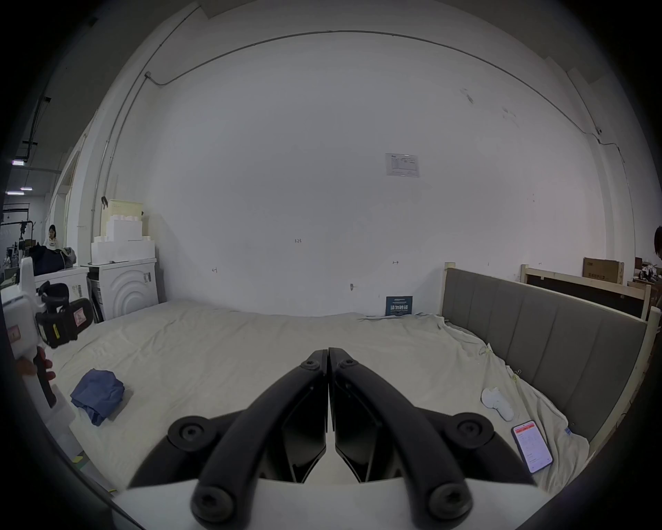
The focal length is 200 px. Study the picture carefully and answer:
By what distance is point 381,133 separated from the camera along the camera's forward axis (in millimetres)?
1106

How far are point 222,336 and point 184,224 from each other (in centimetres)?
104.3

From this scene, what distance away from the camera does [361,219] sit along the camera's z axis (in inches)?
46.23

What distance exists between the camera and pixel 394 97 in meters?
1.06

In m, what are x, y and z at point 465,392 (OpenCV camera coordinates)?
(0.392, 0.370, 0.403)

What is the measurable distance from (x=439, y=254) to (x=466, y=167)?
0.69 metres

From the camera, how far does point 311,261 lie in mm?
1214

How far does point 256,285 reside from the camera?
49.24 inches

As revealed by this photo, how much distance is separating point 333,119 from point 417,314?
141.8 centimetres

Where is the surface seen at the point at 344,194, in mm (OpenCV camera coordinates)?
(80, -442, 1166)

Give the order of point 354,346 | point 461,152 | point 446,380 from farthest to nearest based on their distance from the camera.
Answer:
point 461,152 > point 354,346 > point 446,380

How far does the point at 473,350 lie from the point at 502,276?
3.107 ft

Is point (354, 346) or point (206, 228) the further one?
point (206, 228)

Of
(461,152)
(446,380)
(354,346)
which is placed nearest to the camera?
(446,380)

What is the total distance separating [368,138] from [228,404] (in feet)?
4.97

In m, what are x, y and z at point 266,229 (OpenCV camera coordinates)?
(-0.423, -0.231, 1.217)

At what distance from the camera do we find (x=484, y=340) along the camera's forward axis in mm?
607

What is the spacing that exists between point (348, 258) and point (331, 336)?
0.50 m

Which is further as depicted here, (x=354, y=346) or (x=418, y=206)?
(x=418, y=206)

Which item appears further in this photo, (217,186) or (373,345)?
(217,186)

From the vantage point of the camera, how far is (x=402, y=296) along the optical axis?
1196mm

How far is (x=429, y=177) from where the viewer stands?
3.654ft

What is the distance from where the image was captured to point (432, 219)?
113.9 cm
